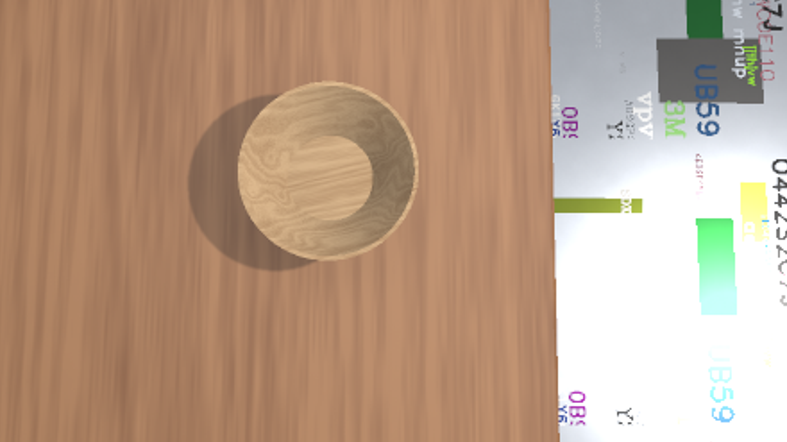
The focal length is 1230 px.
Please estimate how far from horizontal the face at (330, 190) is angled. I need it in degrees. 0 deg
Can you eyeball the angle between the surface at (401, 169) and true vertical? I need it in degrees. 40 deg
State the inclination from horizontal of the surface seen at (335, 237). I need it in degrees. 50 deg
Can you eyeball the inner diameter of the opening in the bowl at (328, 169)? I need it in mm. 98 mm
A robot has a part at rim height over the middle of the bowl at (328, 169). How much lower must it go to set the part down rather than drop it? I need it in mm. 28 mm
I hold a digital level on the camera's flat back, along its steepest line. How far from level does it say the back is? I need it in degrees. 7 deg
